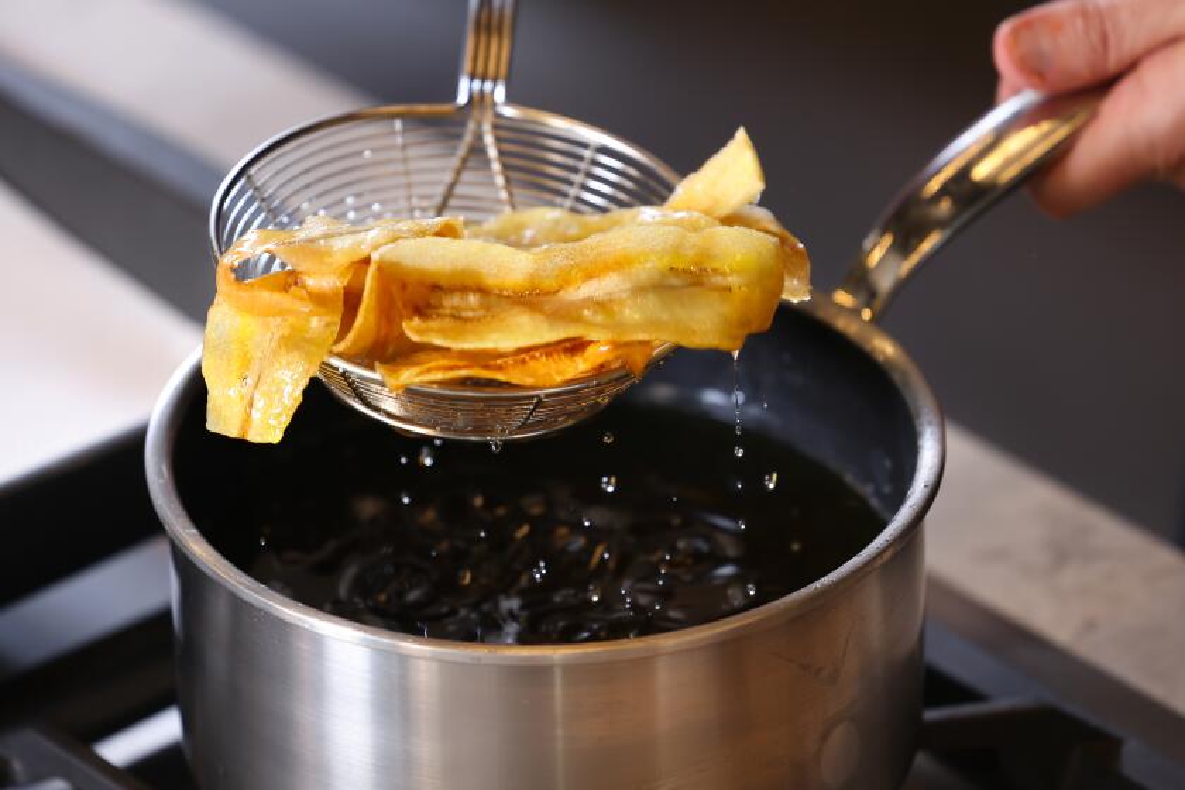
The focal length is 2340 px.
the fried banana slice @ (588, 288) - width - 2 cm.
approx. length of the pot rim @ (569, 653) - 16 cm.
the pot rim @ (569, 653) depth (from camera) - 46 cm.
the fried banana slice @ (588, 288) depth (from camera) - 50 cm.
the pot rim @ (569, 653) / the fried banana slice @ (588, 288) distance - 9 cm.
